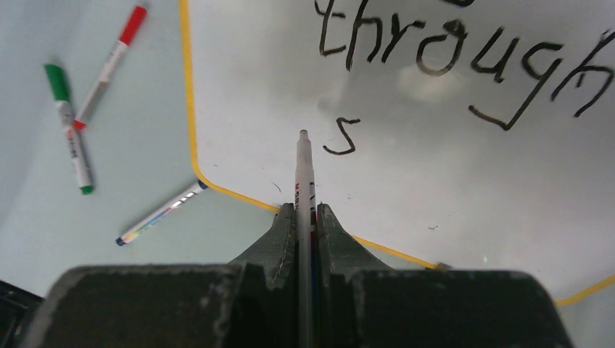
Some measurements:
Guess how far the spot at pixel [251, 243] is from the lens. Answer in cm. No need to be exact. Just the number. 31
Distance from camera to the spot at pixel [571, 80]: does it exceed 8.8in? no
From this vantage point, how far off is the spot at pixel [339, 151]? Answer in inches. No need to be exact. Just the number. 9
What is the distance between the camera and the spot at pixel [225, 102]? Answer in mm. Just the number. 219
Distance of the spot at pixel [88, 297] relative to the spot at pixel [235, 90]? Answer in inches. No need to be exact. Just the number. 8
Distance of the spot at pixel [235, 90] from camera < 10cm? no
